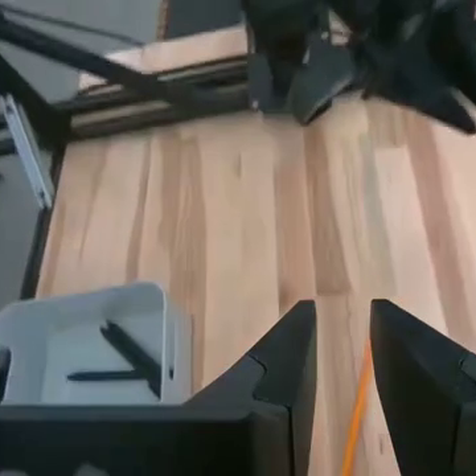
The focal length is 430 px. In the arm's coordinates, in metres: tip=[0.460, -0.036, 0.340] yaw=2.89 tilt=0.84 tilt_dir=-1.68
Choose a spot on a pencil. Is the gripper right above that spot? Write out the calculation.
Pencil: pixel (355, 415)
Spot straight below the gripper: (369, 421)
Offset right in the picture ≈ -0.015 m
Offset up in the picture ≈ 0.005 m
Picture right, in the arm's axes = (cos(yaw), sin(yaw)) = (cos(2.89), sin(2.89)) = (-0.969, 0.249)
Picture up, in the arm's axes = (-sin(yaw), cos(yaw)) = (-0.249, -0.969)
Move = offset right * picture right + offset up * picture up = -0.015 * (-0.969, 0.249) + 0.005 * (-0.249, -0.969) = (0.013, -0.009) m
Target = tip + move = (0.460, -0.036) + (0.013, -0.009) = (0.473, -0.045) m
Distance to move = sqrt(0.013^2 + (-0.009)^2) = 0.016 m
Lined up (within 0.02 m)? 0.016 < 0.02, so yes
